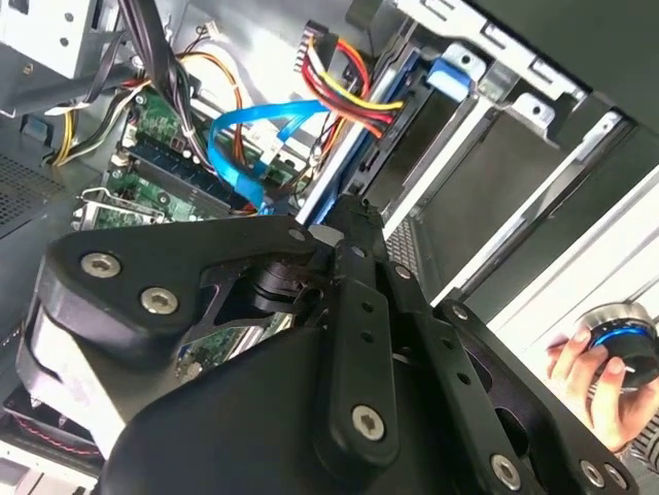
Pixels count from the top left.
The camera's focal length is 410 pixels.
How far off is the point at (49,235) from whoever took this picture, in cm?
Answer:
32.5 centimeters
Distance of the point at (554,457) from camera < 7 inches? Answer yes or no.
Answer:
Yes
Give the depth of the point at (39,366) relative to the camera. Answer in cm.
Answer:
7.1 centimeters
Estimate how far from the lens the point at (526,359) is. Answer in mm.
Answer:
440 millimeters
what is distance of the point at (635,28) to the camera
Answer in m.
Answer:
0.134 meters
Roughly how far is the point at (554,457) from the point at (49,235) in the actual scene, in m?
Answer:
0.366 meters
